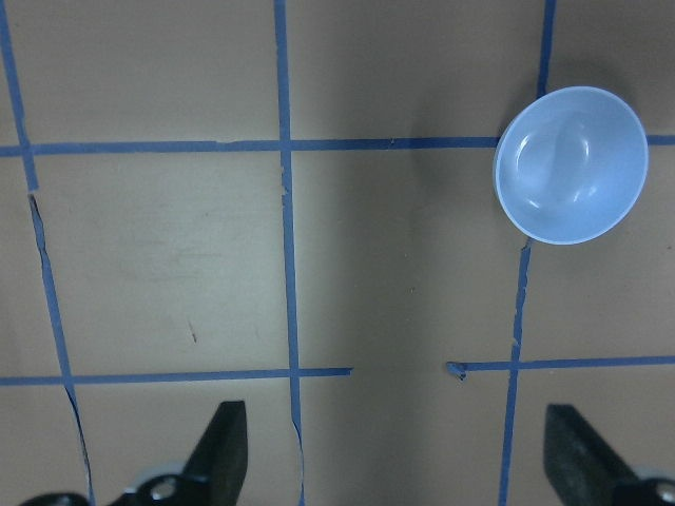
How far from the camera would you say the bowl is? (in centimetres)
46.0 cm.

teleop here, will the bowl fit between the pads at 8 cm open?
No.

